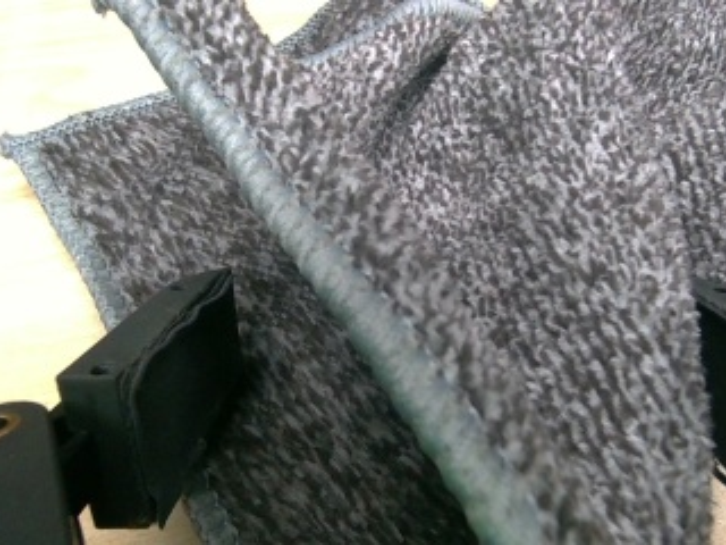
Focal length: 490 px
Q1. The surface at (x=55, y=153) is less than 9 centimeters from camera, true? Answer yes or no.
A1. no

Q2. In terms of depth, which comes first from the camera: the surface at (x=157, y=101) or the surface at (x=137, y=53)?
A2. the surface at (x=157, y=101)

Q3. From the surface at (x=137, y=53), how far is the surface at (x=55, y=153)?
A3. 4.9 centimeters

